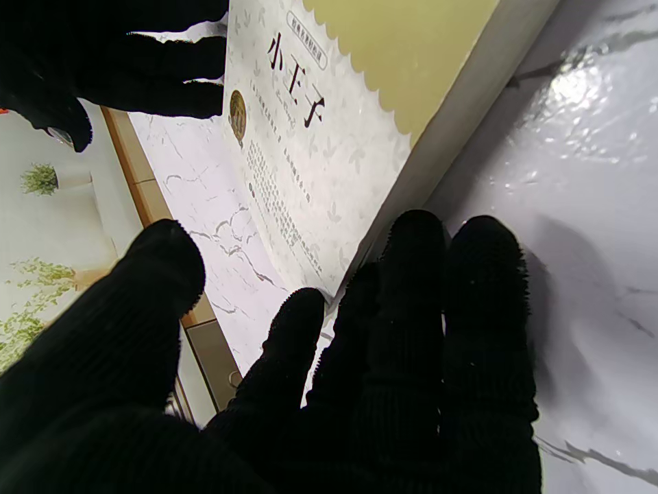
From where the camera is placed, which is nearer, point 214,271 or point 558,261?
point 558,261

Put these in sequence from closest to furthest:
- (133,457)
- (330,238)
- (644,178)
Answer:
(133,457) < (644,178) < (330,238)

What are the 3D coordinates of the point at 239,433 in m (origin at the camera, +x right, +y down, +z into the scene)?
(-0.023, 0.047, 0.092)

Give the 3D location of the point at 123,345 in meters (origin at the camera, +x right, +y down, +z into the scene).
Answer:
(-0.034, 0.016, 0.060)

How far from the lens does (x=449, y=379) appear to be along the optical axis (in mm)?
84

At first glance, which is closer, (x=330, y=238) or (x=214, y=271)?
(x=330, y=238)

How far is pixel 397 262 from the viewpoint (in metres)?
0.10

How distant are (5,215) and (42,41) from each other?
0.69m

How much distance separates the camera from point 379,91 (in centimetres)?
10.1

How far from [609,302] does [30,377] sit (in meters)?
0.11

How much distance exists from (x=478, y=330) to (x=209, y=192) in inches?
11.69

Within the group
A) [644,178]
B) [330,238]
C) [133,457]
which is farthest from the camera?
[330,238]

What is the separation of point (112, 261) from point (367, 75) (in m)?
0.71

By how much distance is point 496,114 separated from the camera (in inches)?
3.72

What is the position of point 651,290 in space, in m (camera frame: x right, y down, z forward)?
(0.064, 0.009, 0.076)

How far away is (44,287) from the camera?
610mm

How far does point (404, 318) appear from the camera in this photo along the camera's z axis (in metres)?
0.09

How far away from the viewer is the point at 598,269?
8.3 cm

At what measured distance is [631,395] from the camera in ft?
0.27

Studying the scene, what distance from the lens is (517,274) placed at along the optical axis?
0.272ft

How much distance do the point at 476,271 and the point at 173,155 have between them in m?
0.41

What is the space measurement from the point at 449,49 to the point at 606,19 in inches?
1.09

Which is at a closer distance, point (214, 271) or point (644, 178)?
point (644, 178)
